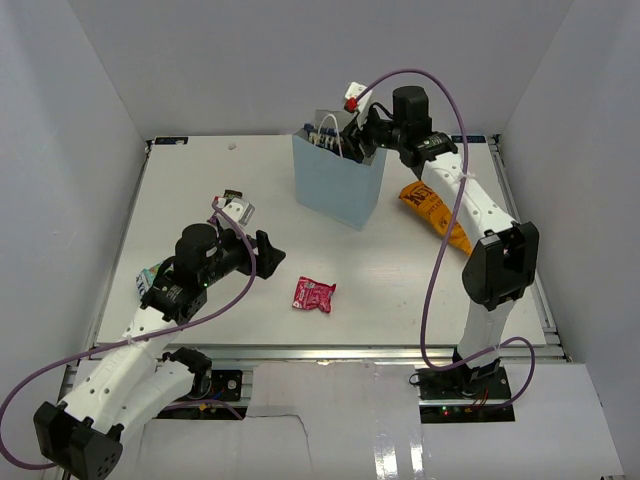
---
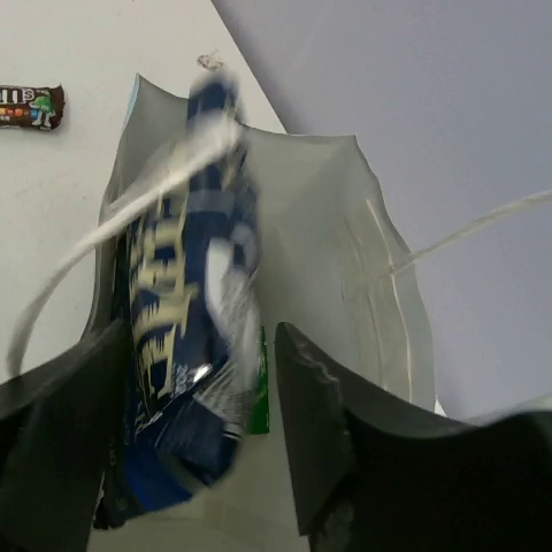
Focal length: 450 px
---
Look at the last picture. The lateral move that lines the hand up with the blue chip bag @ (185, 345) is 0.003 m to the left.
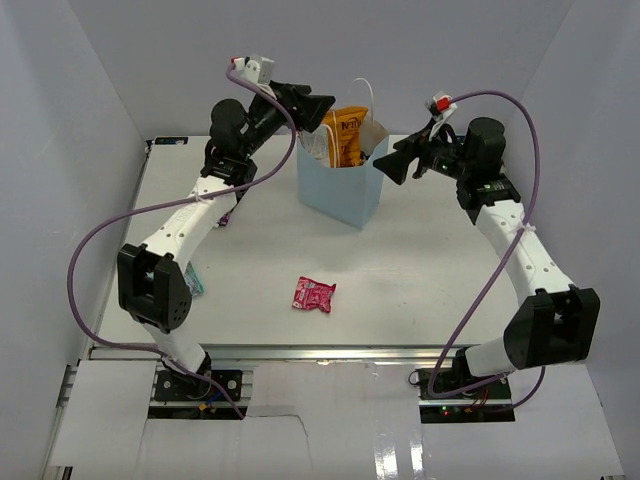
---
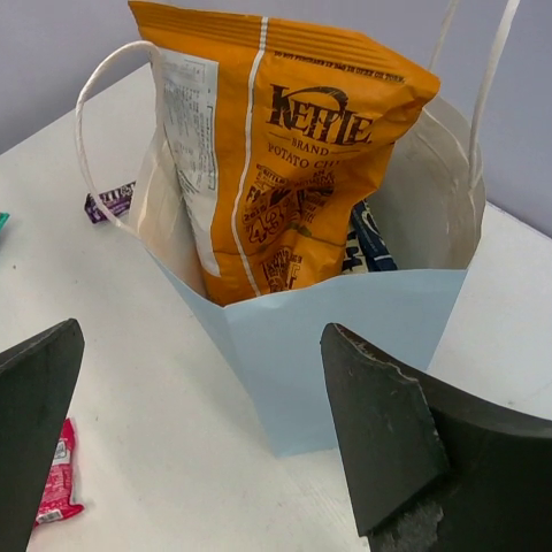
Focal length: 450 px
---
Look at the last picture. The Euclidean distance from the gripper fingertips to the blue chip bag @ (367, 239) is 0.202 m.
